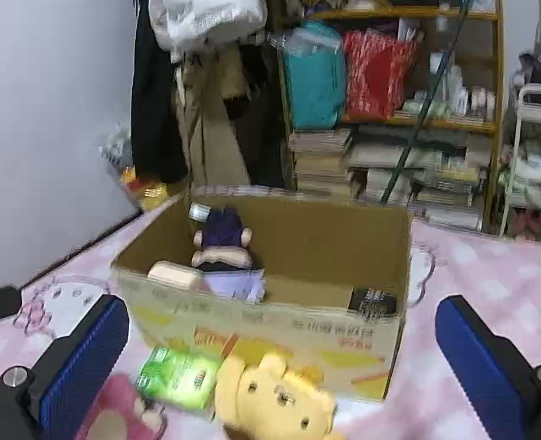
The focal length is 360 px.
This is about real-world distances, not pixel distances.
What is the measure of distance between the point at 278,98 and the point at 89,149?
72.3 cm

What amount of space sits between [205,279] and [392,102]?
865 mm

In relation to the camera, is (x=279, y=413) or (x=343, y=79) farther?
(x=343, y=79)

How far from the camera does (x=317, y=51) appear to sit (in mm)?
963

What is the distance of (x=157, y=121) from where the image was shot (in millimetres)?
1119

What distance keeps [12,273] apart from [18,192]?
11.34 inches

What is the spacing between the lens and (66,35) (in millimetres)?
1000

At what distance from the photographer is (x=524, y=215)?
0.98 metres

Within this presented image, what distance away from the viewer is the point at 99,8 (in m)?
1.06

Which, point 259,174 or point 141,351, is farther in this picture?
point 259,174

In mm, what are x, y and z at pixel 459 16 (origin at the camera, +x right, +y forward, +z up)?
(489, 742, 520)

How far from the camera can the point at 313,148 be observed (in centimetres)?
116.0

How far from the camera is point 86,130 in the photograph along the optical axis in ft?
3.82

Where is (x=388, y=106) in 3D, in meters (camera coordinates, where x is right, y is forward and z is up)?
(0.349, 1.001, 0.334)

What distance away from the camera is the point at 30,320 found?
16.02 inches

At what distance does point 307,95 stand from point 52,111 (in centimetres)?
85.9

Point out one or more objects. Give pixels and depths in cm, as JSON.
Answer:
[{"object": "green packet", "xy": [177, 374], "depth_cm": 29.6}, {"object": "open cardboard box", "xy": [271, 323], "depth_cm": 25.2}, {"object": "purple plush doll", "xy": [225, 249], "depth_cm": 38.0}, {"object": "yellow plush", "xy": [277, 402], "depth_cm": 24.5}, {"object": "small black carton", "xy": [371, 302], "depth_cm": 34.3}, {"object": "pink plush", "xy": [112, 438], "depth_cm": 23.3}]

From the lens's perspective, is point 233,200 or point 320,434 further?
point 233,200
